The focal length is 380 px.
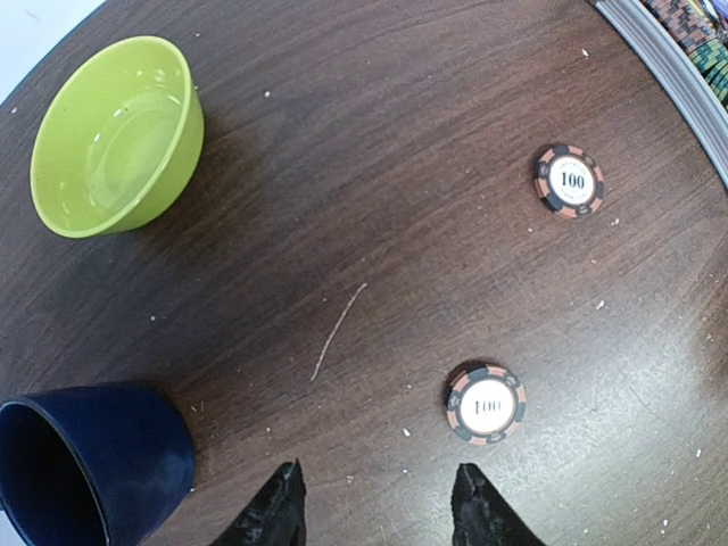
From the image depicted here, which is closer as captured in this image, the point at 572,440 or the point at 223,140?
the point at 572,440

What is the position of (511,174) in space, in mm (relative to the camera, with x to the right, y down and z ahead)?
(72, -58, 187)

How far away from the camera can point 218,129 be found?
0.198 m

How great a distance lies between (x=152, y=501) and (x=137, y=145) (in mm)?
197

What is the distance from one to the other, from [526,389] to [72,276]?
282mm

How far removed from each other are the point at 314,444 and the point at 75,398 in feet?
0.392

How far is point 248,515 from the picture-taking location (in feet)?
0.216

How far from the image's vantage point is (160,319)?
0.632 feet

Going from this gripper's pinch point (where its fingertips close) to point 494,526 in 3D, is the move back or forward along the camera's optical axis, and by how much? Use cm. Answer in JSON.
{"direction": "back", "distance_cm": 3.1}

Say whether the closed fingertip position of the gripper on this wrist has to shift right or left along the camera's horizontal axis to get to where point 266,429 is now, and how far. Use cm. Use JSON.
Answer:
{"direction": "left", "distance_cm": 5.7}

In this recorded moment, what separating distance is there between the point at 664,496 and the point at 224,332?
0.935ft

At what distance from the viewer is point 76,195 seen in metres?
0.174

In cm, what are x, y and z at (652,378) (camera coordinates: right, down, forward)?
(15.9, 5.3, 17.5)

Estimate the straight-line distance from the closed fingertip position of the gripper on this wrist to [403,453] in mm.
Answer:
95

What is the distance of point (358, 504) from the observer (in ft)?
0.592

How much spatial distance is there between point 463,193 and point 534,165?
0.144 feet

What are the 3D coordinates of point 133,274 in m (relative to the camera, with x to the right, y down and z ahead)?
(-0.141, -0.006, 0.195)

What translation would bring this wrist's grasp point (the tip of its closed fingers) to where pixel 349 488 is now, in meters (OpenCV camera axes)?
(-0.014, 0.054, 0.088)

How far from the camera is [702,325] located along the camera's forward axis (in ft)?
0.572

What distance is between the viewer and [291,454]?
184mm

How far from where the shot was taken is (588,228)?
183mm

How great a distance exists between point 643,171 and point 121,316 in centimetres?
32.3

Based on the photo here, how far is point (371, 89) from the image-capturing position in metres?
0.194
